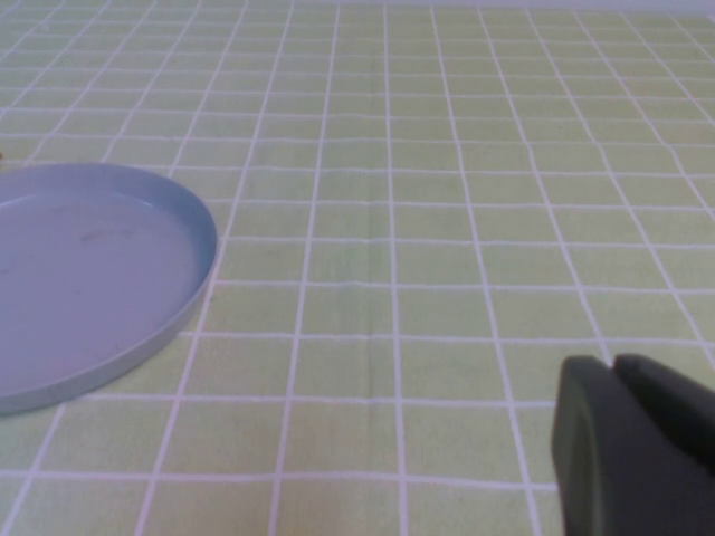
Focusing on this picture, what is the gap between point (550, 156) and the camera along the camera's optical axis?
0.522m

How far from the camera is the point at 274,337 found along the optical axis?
1.171 ft

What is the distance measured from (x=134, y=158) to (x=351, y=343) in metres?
0.260

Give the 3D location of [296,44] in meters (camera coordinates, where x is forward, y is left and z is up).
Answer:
(0.719, 0.062, 0.252)

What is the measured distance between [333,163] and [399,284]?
153 mm

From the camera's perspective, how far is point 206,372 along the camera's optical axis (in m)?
0.336

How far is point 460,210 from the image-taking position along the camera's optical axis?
459mm

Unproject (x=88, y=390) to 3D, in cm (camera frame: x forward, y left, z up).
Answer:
(32.4, 12.7, -5.1)

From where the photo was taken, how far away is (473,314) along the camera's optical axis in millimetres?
375

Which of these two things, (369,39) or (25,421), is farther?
(369,39)

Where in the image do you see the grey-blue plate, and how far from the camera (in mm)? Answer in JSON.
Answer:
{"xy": [78, 269], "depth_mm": 401}

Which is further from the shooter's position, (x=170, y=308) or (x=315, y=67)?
(x=315, y=67)

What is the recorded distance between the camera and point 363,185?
1.589 feet

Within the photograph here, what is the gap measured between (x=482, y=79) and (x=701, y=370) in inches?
15.23

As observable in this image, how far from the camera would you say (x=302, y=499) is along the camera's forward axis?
0.917 ft

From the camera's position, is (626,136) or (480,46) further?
(480,46)

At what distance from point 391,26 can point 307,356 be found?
21.14 inches

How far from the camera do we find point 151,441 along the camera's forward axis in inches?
11.90
